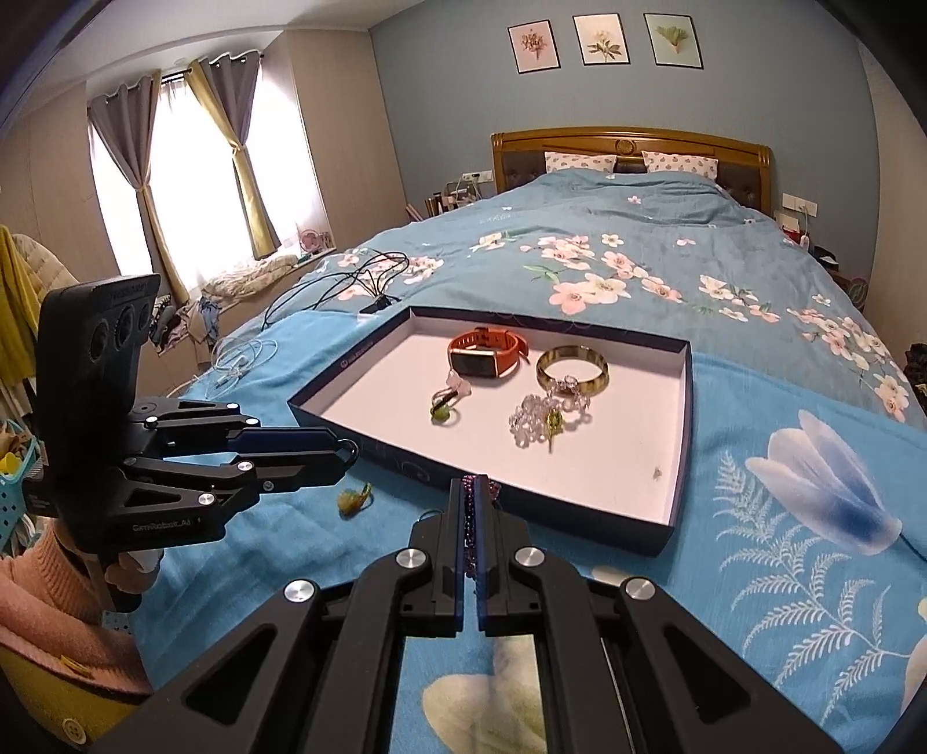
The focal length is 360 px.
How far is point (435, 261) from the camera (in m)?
0.973
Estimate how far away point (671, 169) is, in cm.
133.4
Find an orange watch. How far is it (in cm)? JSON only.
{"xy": [484, 352], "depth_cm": 29.6}
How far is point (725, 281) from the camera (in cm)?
63.9
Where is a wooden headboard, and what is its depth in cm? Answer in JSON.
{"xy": [519, 150], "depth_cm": 187.4}
